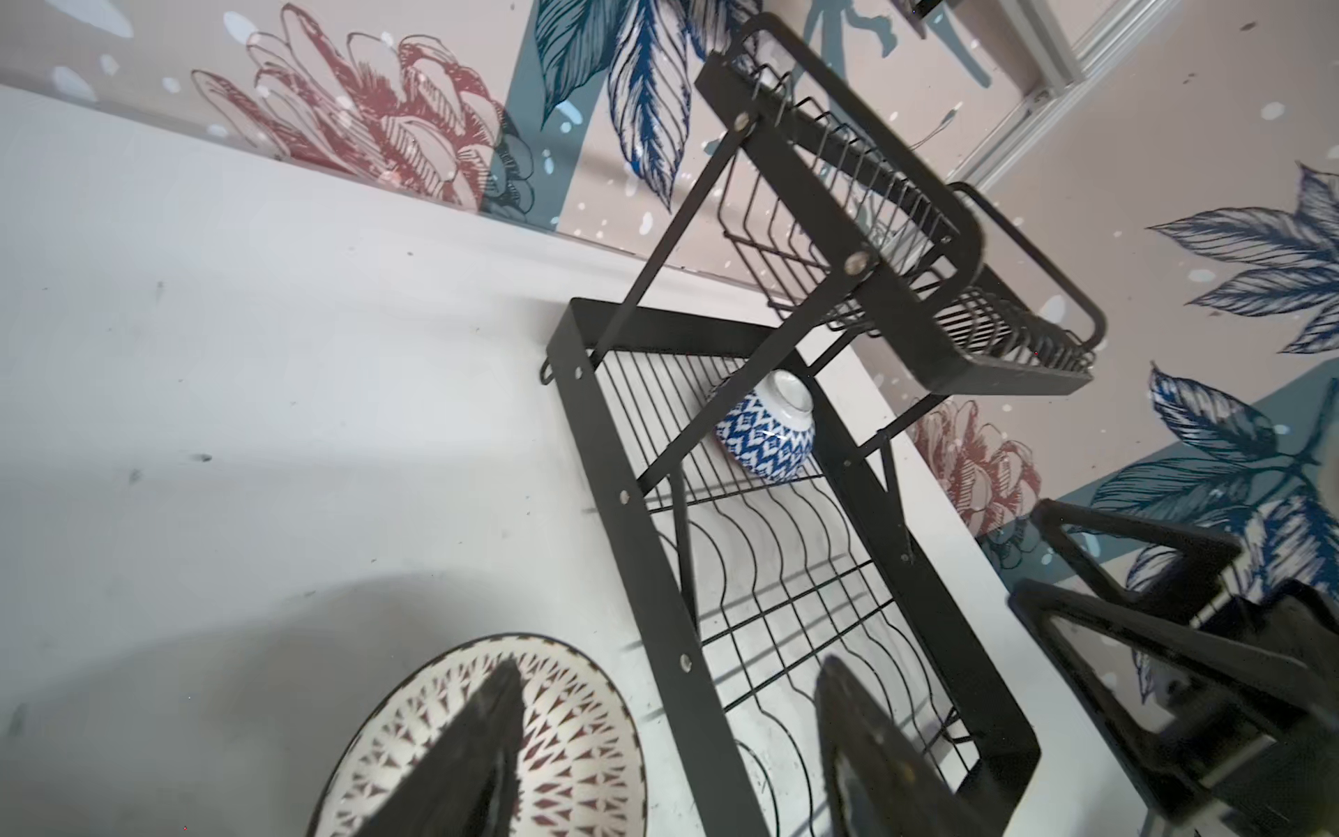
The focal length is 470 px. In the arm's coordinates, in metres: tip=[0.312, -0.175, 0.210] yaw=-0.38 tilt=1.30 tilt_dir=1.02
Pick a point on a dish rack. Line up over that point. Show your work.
Dish rack: pixel (769, 577)
Where the gripper would land: (444, 802)
Gap right in the image ≈ 0.201 m
Gap up in the image ≈ 0.144 m
Image right, in the arm's axes = (cos(yaw), sin(yaw)) = (cos(-0.38), sin(-0.38)) = (0.929, -0.371)
Image up, in the arm's axes = (-sin(yaw), cos(yaw)) = (0.371, 0.929)
Move = gap right × image right + gap up × image up = 0.201 × (0.929, -0.371) + 0.144 × (0.371, 0.929) = (0.240, 0.059) m
Target = tip + move = (0.312, -0.175) + (0.240, 0.059) = (0.552, -0.116) m
Length of the move = √(0.240² + 0.059²) = 0.247 m
Already lined up (within 0.02 m)? 0.247 ≥ 0.02, so no
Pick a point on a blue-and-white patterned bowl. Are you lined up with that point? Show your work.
Blue-and-white patterned bowl: pixel (764, 431)
Where the gripper would land: (444, 802)
Gap right in the image ≈ 0.182 m
Gap up in the image ≈ 0.249 m
Image right, in the arm's axes = (cos(yaw), sin(yaw)) = (cos(-0.38), sin(-0.38)) = (0.929, -0.371)
Image up, in the arm's axes = (-sin(yaw), cos(yaw)) = (0.371, 0.929)
Move = gap right × image right + gap up × image up = 0.182 × (0.929, -0.371) + 0.249 × (0.371, 0.929) = (0.261, 0.164) m
Target = tip + move = (0.312, -0.175) + (0.261, 0.164) = (0.573, -0.011) m
Length of the move = √(0.261² + 0.164²) = 0.308 m
Lined up (within 0.02 m)? 0.308 ≥ 0.02, so no
